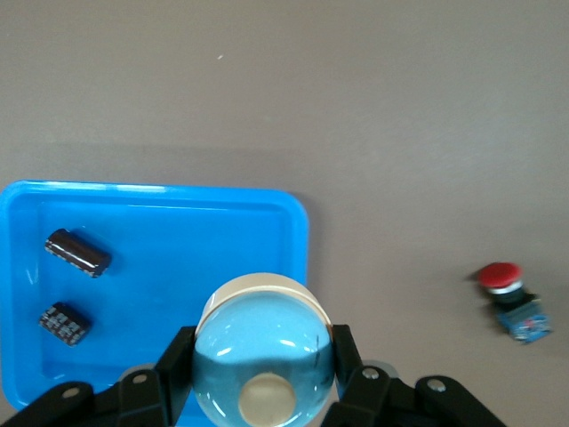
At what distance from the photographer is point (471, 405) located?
95mm

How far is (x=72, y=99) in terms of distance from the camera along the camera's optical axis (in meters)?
0.375

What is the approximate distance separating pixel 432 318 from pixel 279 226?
0.649 ft

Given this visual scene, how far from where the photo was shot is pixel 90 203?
38.4 centimetres

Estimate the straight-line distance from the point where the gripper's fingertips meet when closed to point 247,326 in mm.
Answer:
41

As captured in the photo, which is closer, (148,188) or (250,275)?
(250,275)

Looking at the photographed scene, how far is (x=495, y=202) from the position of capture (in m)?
0.363

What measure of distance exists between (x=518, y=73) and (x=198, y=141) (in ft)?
1.118

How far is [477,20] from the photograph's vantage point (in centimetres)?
34.7

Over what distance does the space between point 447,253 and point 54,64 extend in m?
0.474

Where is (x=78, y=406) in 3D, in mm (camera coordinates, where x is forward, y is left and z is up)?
(99, 60, -55)

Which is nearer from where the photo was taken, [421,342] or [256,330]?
[256,330]

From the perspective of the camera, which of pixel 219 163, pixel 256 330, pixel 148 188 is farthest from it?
pixel 219 163

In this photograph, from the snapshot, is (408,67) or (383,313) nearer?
(408,67)

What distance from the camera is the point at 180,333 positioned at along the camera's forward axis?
14.6 centimetres

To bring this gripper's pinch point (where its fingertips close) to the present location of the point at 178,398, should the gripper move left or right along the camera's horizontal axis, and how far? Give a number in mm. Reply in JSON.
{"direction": "left", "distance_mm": 29}

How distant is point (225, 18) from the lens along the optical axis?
1.177ft

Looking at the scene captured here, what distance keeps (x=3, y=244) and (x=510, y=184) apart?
0.541 meters

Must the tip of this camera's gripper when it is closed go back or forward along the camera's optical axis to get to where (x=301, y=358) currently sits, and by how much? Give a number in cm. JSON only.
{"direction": "back", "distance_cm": 3.9}

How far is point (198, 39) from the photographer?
1.188ft

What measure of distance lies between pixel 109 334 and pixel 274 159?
279 mm

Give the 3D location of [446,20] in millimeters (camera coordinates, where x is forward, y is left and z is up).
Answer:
(348, -164, 199)

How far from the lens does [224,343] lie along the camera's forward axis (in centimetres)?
12.6

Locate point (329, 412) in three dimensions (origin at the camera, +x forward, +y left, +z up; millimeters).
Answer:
(88, -11, -51)

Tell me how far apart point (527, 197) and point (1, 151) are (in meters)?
0.581

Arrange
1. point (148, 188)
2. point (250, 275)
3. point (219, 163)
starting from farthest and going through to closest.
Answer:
point (219, 163) → point (148, 188) → point (250, 275)

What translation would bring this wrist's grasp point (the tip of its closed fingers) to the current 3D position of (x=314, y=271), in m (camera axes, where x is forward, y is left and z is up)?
(0.216, -0.041, -0.003)
